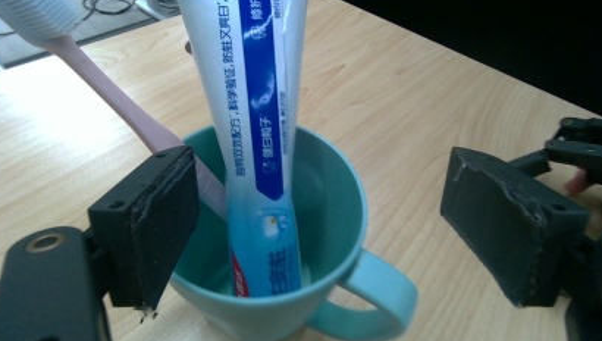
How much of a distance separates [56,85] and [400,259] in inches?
13.51

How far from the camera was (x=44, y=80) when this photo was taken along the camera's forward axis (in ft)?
0.996

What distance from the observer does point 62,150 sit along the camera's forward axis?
25.3 cm

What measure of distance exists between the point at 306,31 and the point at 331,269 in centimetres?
35.3

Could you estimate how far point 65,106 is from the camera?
284 millimetres

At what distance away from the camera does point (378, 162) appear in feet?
0.924

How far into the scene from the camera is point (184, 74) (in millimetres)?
334

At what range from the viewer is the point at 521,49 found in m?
0.514

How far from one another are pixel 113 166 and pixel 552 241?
0.271m

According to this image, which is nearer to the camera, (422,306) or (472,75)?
(422,306)

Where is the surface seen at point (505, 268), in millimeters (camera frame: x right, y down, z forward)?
(50, 24, 78)

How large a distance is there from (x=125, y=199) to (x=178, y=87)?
0.911 ft

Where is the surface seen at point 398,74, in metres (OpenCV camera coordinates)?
(0.116, -0.115, 0.379)

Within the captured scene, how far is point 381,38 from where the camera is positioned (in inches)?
16.97

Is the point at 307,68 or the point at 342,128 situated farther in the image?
the point at 307,68

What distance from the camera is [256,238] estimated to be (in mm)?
128

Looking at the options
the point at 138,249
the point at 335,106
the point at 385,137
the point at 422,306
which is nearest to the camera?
the point at 138,249

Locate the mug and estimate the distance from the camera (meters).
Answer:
(272,321), 0.122 meters
